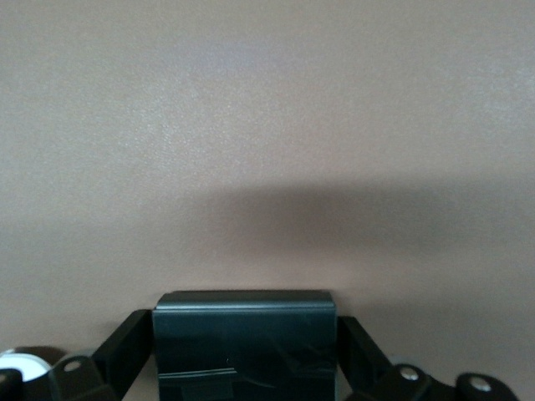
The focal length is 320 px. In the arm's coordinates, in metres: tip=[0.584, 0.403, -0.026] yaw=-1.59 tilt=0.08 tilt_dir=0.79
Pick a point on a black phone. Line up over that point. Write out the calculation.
Black phone: pixel (247, 342)
Where the gripper would land: (248, 319)
Gap right in the picture ≈ 0.005 m
Gap up in the picture ≈ 0.008 m (measured parallel to the ground, though from here the point appears below the landing spot)
Picture right, in the arm's axes = (cos(yaw), sin(yaw)) = (cos(-1.59), sin(-1.59)) = (-0.019, -1.000)
Picture up, in the arm's axes = (-sin(yaw), cos(yaw)) = (1.000, -0.019)
Move = gap right * picture right + gap up * picture up = 0.005 * (-0.019, -1.000) + 0.008 * (1.000, -0.019) = (0.008, -0.005) m
Target = tip + move = (0.584, 0.403) + (0.008, -0.005) = (0.592, 0.398) m
Length of the move = sqrt(0.008^2 + (-0.005)^2) = 0.009 m
Lined up before the move (within 0.02 m)? 0.009 < 0.02, so yes
